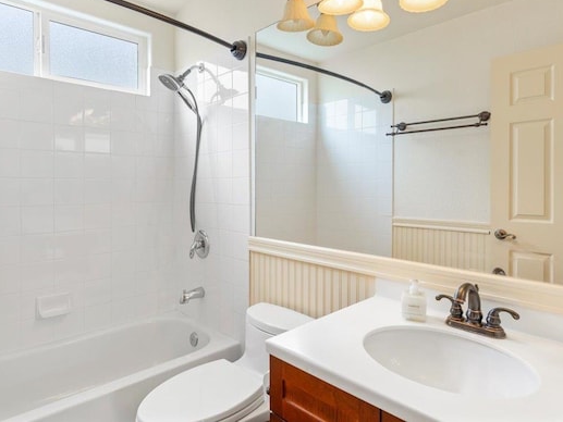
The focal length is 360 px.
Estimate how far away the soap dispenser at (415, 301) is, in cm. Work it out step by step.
Opposite edges: (414, 279), (414, 321)
Actual size ~ 12.6 cm
Size in pixels = 321 - 279 = 42 px
Depth = focal length * actual size / size in pixels = 360 * 12.6 / 42 = 108.0 cm
